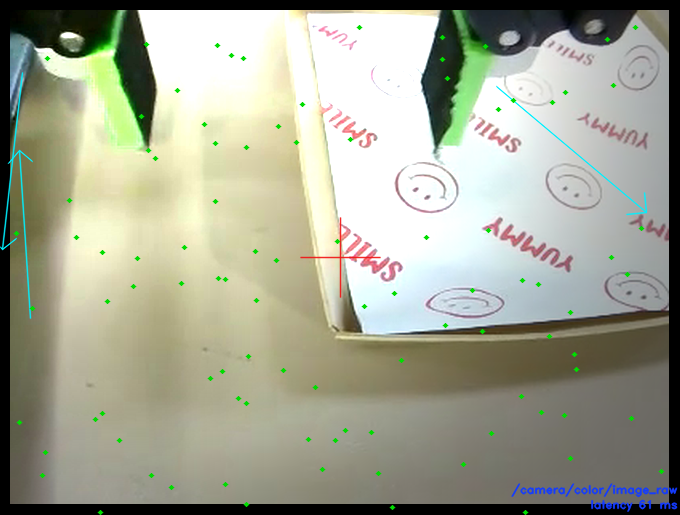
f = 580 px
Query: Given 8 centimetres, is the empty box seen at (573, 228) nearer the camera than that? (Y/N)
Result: N
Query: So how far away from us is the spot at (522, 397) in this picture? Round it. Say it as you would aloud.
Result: thirteen centimetres
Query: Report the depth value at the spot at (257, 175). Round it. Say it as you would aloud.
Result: sixteen centimetres
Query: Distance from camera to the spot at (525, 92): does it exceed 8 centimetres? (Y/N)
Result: Y
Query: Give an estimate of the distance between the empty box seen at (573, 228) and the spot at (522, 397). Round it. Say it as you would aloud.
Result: five centimetres
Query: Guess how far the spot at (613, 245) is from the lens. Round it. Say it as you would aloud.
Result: fifteen centimetres
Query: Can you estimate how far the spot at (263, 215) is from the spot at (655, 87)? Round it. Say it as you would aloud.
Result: thirteen centimetres
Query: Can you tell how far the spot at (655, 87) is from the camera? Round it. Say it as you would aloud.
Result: seventeen centimetres
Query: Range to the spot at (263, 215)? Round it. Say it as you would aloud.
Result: fifteen centimetres
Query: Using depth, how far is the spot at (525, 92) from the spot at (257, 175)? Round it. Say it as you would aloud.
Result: nine centimetres
